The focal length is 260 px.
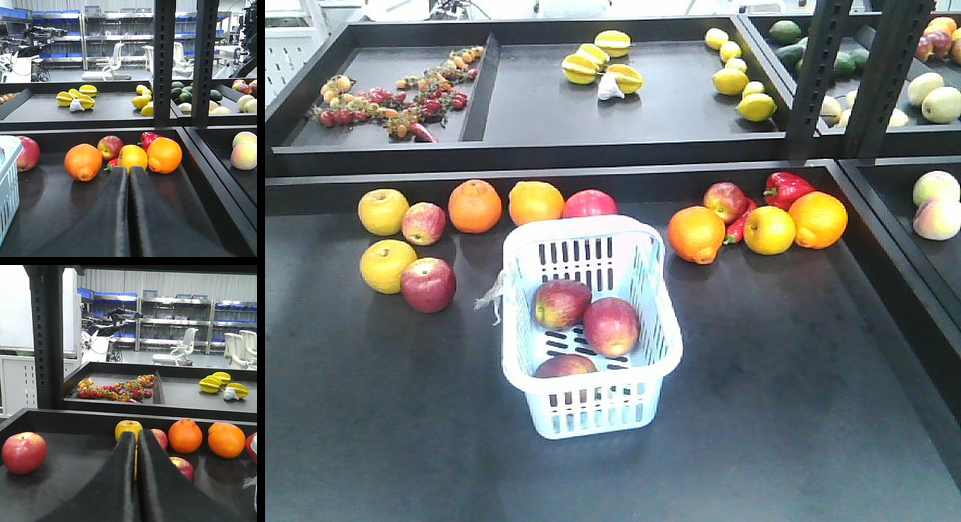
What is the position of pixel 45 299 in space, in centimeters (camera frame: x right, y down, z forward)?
(-24.1, -27.4, 77.2)

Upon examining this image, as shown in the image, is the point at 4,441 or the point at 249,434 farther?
the point at 249,434

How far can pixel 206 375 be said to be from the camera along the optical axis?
1.544 metres

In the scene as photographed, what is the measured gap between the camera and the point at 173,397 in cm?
119.3

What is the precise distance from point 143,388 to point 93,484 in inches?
46.69

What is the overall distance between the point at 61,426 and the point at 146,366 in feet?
2.719

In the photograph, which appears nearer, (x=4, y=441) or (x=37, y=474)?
(x=37, y=474)

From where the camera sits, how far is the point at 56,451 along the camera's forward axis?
716mm

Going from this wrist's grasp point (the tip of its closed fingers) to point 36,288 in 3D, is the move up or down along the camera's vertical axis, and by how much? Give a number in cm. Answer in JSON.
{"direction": "up", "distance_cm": 32.7}

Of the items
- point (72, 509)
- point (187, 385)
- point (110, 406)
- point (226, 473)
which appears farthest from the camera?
point (187, 385)

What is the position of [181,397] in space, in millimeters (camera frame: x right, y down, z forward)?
(239, 20, 1199)

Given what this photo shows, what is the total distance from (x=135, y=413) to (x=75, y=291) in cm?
89.2

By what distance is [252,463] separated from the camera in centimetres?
70.7

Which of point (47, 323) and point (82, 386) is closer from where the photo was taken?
point (47, 323)

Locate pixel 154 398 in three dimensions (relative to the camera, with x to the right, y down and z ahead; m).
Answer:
(0.113, 0.021, 1.153)

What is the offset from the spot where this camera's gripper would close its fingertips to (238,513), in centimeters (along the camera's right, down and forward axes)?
(21.2, 20.8, 40.3)

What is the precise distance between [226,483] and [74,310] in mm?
1177

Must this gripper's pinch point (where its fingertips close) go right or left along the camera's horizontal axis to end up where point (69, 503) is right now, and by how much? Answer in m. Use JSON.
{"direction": "left", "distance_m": 0.018}

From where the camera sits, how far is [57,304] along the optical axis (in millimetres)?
801

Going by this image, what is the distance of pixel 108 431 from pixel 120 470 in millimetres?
750

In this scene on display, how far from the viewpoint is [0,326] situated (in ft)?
5.594

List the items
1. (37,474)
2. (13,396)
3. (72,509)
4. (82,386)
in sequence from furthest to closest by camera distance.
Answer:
(13,396), (82,386), (37,474), (72,509)

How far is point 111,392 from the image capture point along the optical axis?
1167 millimetres

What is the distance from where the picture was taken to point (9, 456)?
581 mm

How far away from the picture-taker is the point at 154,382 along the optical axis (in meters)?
1.386

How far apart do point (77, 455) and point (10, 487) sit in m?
0.178

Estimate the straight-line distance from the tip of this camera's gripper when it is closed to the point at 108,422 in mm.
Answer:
702
